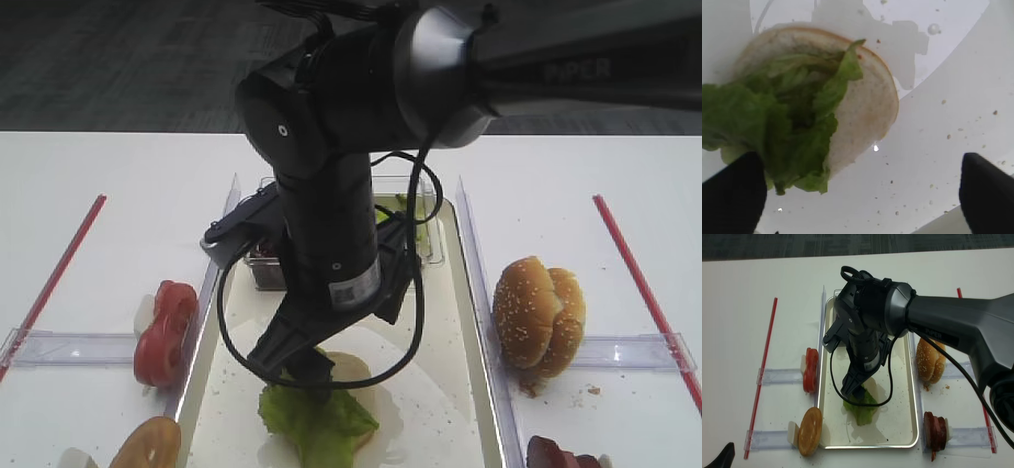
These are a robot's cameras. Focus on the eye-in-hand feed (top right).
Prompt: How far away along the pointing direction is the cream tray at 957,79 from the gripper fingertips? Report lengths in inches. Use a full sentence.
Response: Moving straight along its axis, the tool tip reaches the level of the cream tray at 957,79 after 2.3 in.

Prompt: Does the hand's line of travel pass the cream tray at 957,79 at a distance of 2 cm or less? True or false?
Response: false

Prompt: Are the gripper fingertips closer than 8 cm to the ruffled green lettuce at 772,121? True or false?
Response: true

